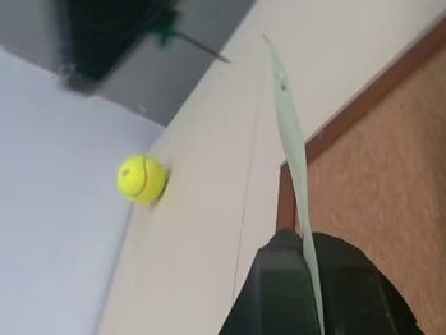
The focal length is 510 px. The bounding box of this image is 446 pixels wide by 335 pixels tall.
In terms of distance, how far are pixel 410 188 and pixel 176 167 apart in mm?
478

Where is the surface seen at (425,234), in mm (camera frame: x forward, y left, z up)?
(182, -76, -25)

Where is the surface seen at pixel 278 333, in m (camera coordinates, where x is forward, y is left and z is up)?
(0.062, -0.007, -0.021)

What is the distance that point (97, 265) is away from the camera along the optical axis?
0.775 m

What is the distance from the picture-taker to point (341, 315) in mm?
64

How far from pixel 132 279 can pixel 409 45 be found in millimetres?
464

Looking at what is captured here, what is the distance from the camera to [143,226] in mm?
710

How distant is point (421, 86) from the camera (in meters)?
0.228

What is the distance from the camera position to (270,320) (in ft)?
0.209

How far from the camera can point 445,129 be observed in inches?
7.83

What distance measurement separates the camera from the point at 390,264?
192 mm

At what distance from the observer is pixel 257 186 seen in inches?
15.31

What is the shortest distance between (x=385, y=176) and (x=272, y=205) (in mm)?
129

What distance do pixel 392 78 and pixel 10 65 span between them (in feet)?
2.549

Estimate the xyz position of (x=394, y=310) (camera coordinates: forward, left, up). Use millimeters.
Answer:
(67, -24, -20)

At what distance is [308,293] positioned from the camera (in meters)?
0.069
